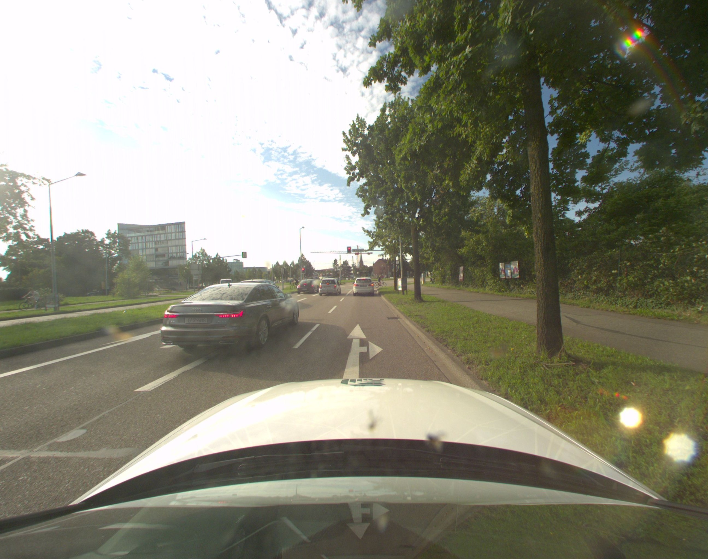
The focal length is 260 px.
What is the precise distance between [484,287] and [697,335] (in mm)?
12315

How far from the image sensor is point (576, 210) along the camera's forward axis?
11436mm

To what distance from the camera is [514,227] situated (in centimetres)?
1948

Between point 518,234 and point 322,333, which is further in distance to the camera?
point 518,234

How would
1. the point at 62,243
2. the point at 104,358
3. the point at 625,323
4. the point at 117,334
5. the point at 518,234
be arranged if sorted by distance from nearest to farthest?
the point at 104,358 → the point at 625,323 → the point at 117,334 → the point at 518,234 → the point at 62,243

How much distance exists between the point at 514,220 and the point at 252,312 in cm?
2045

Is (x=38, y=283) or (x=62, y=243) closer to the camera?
(x=38, y=283)

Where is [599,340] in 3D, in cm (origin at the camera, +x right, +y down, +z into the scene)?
(473, 122, 521)

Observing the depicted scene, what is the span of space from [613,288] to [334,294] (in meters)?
19.6

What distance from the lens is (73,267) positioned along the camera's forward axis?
196 feet

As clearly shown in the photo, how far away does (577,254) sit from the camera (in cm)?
1071

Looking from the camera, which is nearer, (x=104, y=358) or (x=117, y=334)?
(x=104, y=358)

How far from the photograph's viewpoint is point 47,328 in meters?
8.18

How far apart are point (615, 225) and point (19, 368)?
17338 mm

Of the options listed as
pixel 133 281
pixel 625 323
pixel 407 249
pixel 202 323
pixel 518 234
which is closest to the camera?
pixel 202 323

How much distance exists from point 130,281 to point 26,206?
838 inches

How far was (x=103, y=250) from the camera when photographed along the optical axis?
6180 centimetres

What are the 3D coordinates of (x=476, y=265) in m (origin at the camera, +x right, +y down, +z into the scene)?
(8.30, -0.83, 18.70)

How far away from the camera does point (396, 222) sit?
1464 centimetres

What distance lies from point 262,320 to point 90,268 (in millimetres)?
78021

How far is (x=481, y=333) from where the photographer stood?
243 inches

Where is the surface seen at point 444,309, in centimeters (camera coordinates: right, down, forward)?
(347, 127, 1071)

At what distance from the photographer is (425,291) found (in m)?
22.5
